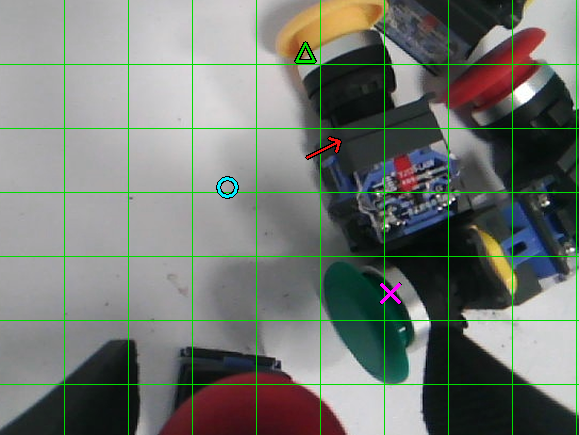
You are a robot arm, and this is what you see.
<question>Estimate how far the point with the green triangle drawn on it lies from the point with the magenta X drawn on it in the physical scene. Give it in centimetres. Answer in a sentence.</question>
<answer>distance from the point with the magenta X drawn on it to the point with the green triangle drawn on it is roughly 8.4 cm</answer>
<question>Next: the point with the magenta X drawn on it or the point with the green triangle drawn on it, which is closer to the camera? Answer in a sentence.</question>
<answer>The point with the magenta X drawn on it and the point with the green triangle drawn on it differ in depth, and the closer of them is the point with the magenta X drawn on it.</answer>
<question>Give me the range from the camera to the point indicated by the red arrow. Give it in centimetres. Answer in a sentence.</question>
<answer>The depth at the point indicated by the red arrow is 16.0 cm.</answer>
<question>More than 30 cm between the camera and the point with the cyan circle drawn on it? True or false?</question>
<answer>false</answer>
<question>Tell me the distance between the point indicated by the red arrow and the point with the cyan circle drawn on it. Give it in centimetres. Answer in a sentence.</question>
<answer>As the crow flies, the point indicated by the red arrow to the point with the cyan circle drawn on it is 4.7 cm.</answer>
